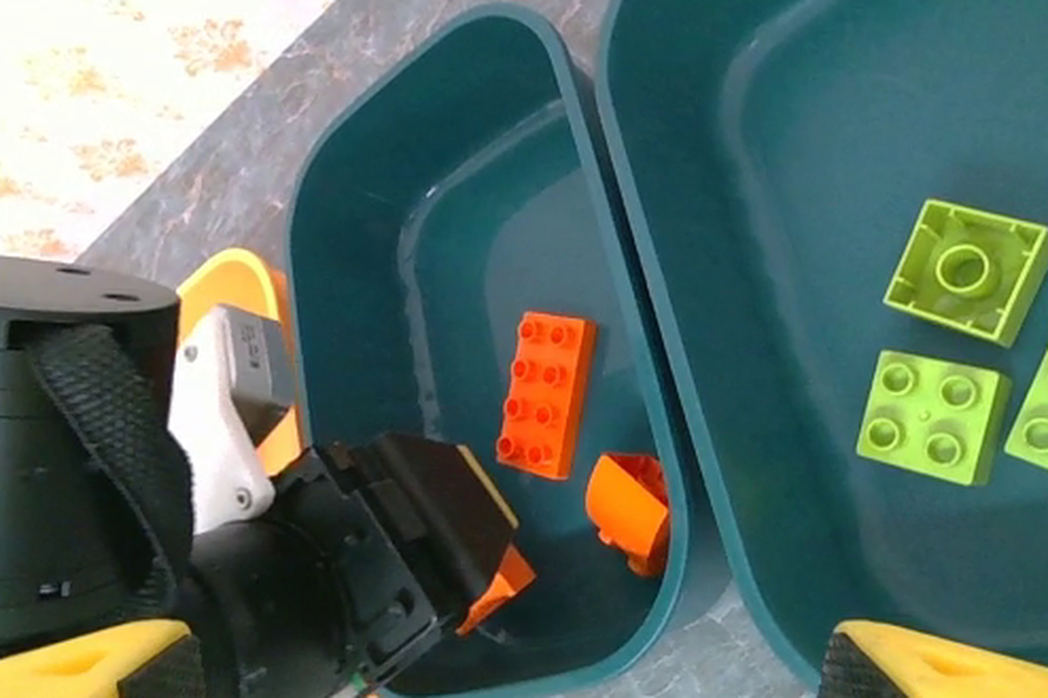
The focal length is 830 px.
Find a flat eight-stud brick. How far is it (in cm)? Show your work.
Location: (542, 395)
Endpoints: (531, 474), (560, 315)
Span in the image = √((560 − 531)² + (474 − 315)²) = 162 px
Real span ≈ 6.4 cm
Distance = focal length × real span ÷ span in the image = 830 × 6.4 ÷ 162 = 32.8 cm
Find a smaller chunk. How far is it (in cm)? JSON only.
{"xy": [631, 503], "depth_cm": 27.9}
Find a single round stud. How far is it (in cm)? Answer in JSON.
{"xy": [968, 259], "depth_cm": 23.2}
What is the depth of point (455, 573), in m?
0.250
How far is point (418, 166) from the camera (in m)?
0.383
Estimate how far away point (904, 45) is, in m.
0.265
